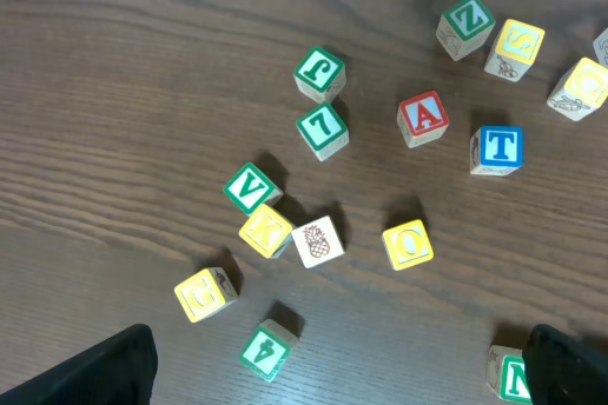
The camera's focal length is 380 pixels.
[request] The yellow block @ x=520, y=35: how do the jaws need to move on all three axes to get there in centimeters?
[reply] I can touch the yellow block @ x=520, y=35 with my fingertips by moving 13.9cm to the right, 6.6cm up and 24.5cm forward.
[request] Is it a move to the right to line the TCP up with the yellow-faced cube @ x=405, y=239?
[reply] yes
[request] Report the distance the yellow-faced cube @ x=405, y=239 lies ahead of the fingertips along the gripper's heading. Answer in centimeters.
[reply] The axial distance from the jaws to the yellow-faced cube @ x=405, y=239 is 16.8cm.
